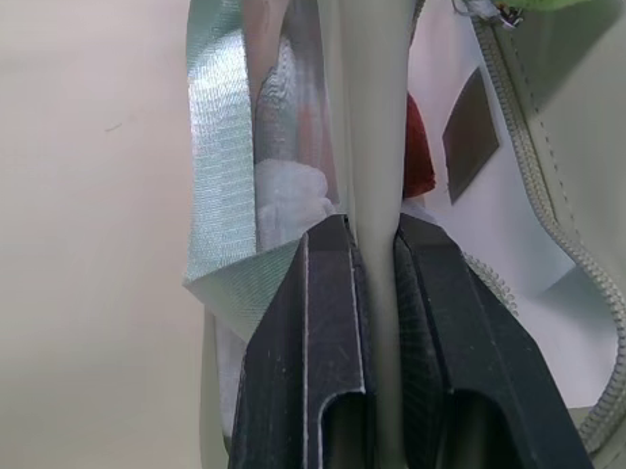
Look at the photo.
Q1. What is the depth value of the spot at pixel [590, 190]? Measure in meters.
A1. Around 0.11 meters.

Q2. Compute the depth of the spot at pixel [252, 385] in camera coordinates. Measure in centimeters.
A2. Close to 6 centimeters.

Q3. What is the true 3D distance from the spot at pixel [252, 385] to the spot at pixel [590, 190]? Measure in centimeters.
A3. Around 9 centimeters, point to point.

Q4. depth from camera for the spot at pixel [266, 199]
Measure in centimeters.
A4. Somewhere near 13 centimeters.

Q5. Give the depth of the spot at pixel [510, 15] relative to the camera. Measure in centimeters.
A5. About 12 centimeters from the camera.

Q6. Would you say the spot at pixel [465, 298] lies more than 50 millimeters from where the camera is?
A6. yes

